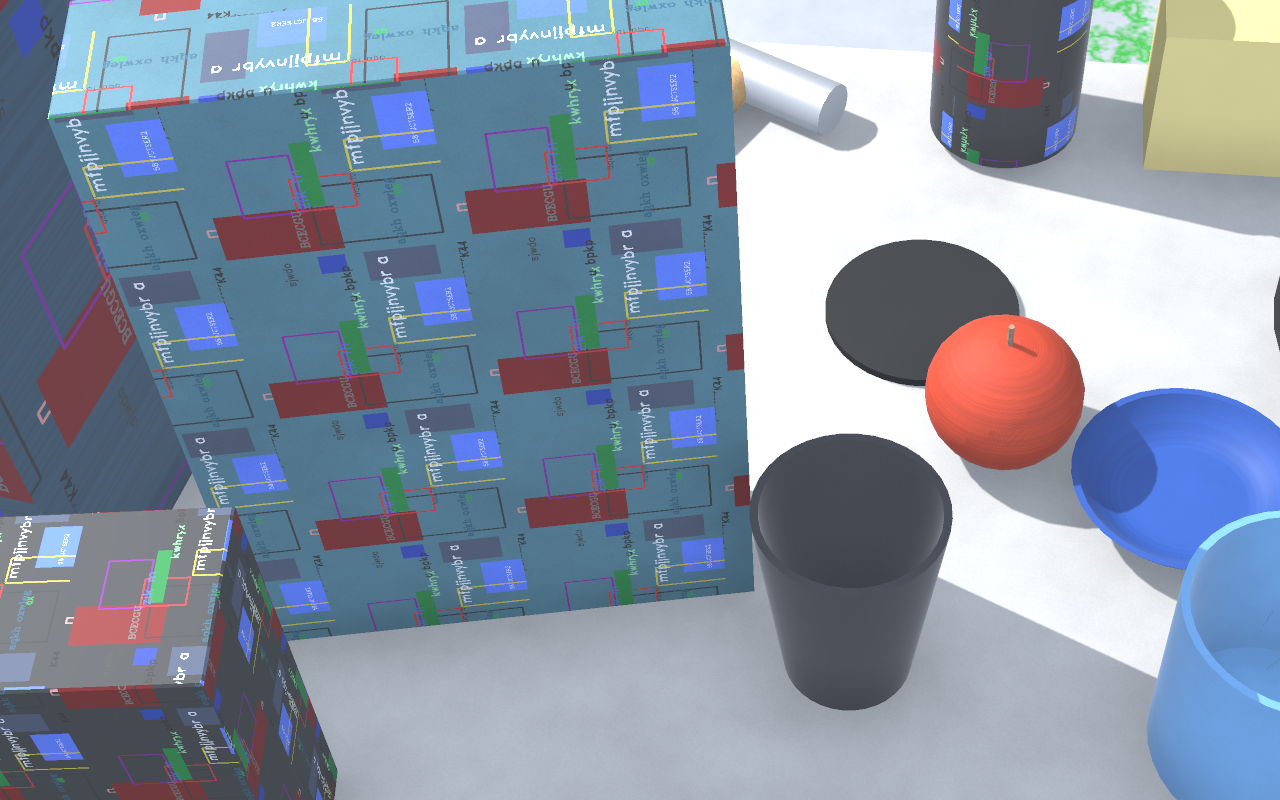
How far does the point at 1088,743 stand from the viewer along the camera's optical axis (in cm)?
70.7

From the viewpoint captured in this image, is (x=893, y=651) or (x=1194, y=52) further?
(x=1194, y=52)

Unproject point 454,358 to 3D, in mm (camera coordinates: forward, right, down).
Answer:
(642, -63, -14)

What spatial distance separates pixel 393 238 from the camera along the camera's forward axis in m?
0.597

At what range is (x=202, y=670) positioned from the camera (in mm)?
554

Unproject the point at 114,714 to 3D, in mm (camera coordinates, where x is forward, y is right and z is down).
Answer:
(564, -157, 94)

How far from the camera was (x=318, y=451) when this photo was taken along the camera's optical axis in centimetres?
67.3

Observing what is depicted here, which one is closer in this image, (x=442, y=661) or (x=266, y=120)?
(x=266, y=120)

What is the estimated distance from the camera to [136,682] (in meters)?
0.553

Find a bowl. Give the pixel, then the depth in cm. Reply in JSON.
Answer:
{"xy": [1175, 470], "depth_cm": 78.1}

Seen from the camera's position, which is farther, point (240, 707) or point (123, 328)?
point (123, 328)

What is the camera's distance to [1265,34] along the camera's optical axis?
84.0 cm

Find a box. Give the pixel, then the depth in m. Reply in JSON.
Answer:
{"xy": [432, 290], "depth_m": 0.616}

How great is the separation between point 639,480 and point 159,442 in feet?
0.722

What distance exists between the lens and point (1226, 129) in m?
0.878

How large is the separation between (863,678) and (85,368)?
318mm

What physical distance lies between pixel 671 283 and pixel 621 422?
0.236 feet

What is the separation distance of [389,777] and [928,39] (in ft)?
4.687

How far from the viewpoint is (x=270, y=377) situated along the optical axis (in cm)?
64.2
